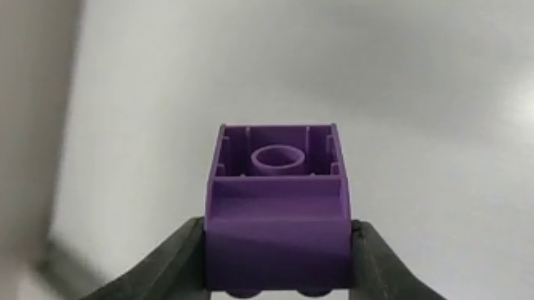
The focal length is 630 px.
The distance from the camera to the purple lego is six inches.
